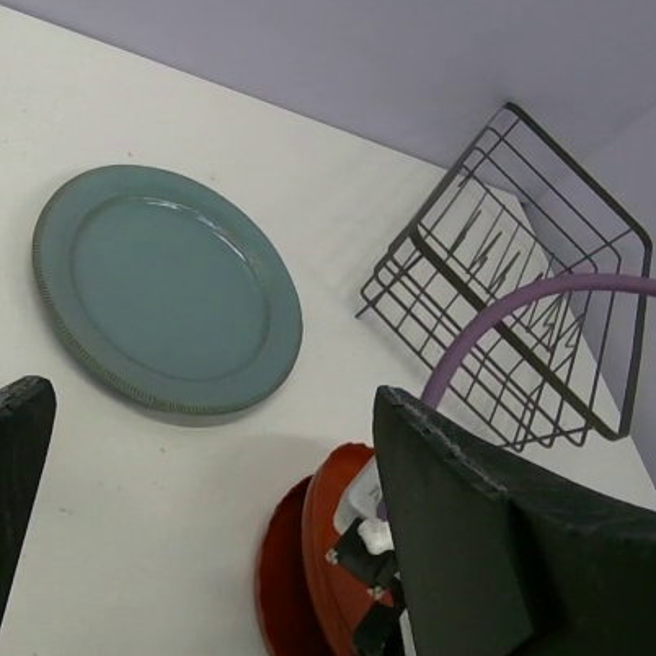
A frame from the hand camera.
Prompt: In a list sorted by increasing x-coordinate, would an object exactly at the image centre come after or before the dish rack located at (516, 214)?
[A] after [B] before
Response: [B]

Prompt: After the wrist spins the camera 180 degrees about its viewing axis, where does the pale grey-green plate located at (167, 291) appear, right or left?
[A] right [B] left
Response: [A]

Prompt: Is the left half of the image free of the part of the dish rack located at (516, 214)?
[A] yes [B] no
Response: [A]

